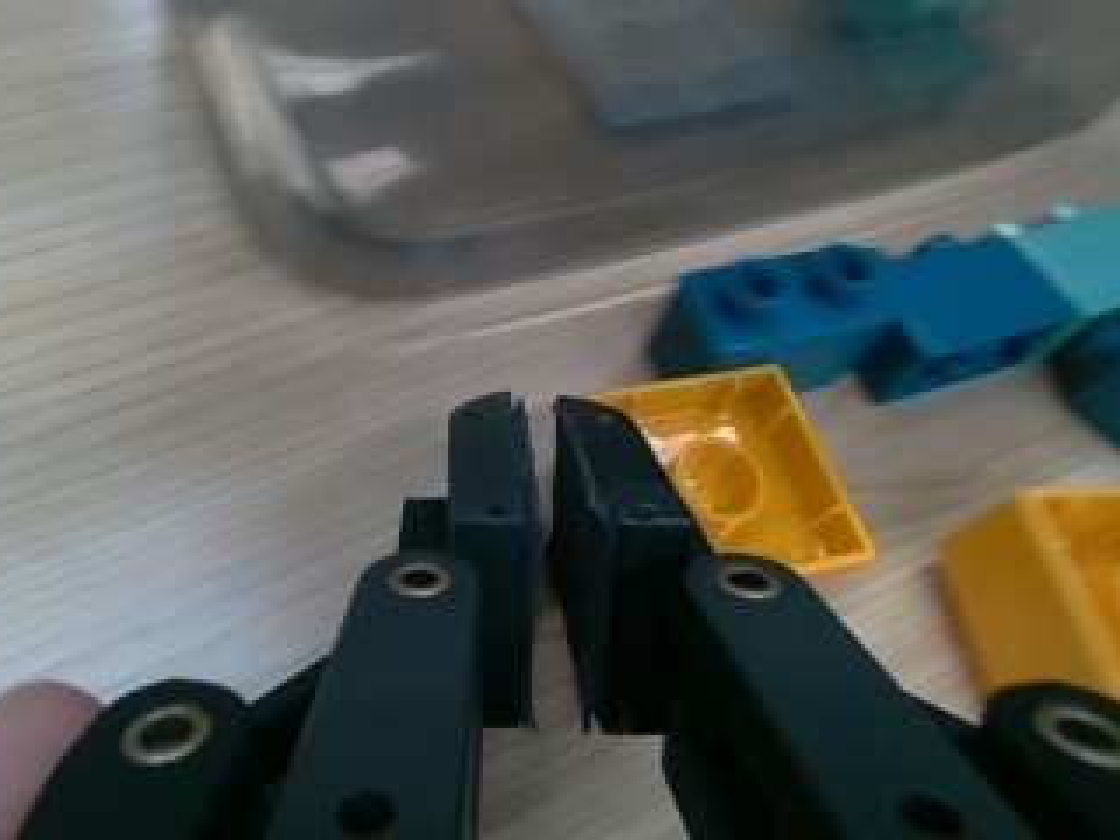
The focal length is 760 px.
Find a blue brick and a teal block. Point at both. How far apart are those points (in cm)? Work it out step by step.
Blue brick: at (785, 309), depth: about 11.4 cm
Teal block: at (1111, 257), depth: about 13.0 cm
Gap across the image: about 6.4 cm
Depth gap = 13.0 - 11.4 = 1.6 cm
Distance = sqrt(gap across the image^2 + depth gap^2) = sqrt(6.4^2 + 1.6^2) = 6.6 cm
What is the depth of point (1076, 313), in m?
0.122
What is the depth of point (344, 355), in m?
0.125
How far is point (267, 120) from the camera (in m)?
0.148
